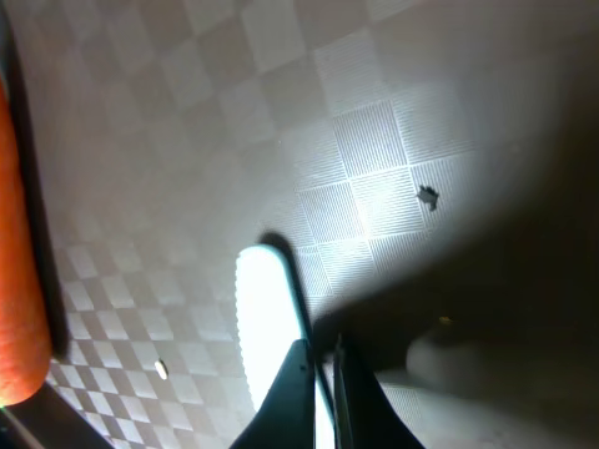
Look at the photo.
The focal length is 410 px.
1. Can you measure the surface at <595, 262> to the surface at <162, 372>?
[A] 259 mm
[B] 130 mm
[B] 130 mm
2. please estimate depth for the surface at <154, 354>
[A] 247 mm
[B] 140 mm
[B] 140 mm
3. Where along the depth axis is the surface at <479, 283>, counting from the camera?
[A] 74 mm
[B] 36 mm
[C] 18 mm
[A] 74 mm
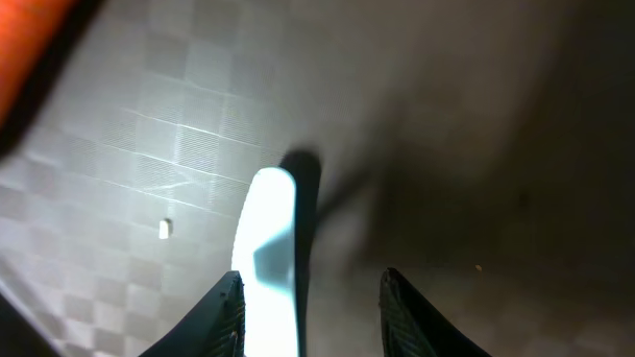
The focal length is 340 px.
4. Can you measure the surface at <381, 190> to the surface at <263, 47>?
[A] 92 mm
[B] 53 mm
[B] 53 mm
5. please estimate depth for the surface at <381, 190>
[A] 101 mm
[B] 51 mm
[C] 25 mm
[A] 101 mm
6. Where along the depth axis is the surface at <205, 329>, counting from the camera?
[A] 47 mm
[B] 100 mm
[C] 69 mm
[C] 69 mm
